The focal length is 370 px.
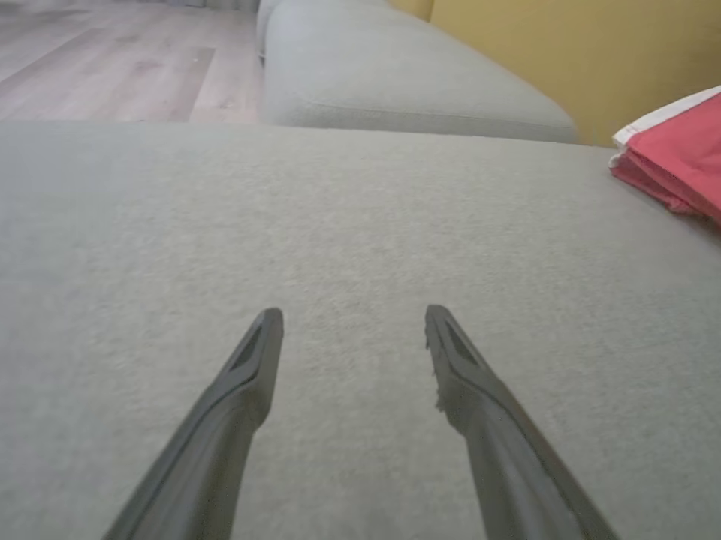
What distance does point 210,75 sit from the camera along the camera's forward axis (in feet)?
5.49

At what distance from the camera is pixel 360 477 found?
0.436 feet

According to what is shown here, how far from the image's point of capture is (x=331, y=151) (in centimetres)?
32.3

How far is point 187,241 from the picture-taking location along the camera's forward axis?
0.680 ft

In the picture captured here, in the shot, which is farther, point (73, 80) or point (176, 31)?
point (176, 31)

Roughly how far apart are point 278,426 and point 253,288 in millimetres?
74

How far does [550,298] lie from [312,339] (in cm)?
14.1

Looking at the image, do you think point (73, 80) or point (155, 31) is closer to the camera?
point (73, 80)

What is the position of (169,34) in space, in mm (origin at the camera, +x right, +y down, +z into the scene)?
(-1149, -1419, 2190)

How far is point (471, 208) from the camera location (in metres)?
0.27

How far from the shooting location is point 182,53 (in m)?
1.89

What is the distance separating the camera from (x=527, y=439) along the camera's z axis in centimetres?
6.4

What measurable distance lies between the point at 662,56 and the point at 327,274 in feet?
2.43

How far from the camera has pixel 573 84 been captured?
0.77 m

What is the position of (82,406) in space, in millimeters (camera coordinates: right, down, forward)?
(-108, 53, 134)

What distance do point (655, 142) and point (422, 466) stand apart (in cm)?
35.6

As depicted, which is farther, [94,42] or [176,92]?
[94,42]
